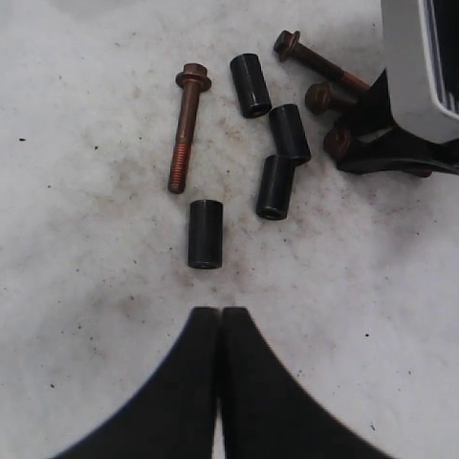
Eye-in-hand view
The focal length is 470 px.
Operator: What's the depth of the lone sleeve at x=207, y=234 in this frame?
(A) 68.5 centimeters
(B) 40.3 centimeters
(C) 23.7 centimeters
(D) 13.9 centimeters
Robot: C
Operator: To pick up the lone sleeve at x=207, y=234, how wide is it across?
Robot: 1.8 centimeters
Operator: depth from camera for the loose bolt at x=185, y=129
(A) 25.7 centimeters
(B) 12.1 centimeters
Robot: A
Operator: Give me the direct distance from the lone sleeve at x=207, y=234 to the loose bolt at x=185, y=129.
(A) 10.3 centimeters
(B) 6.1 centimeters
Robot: B
